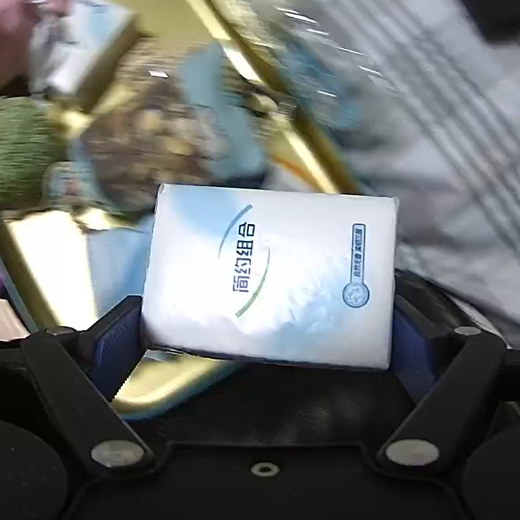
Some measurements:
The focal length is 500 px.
**The white tissue pack — how wide is it in reality? Roughly is fine. Reply in plain English.**
That'd be about 5 cm.

**Measure the white tissue pack for me, longest side. Roughly is fine. Reply in plain English.**
Approximately 7 cm.

**Which of these is closer to the viewer: the green knitted ball or the white tissue pack? Reply in plain English.**
It's the white tissue pack.

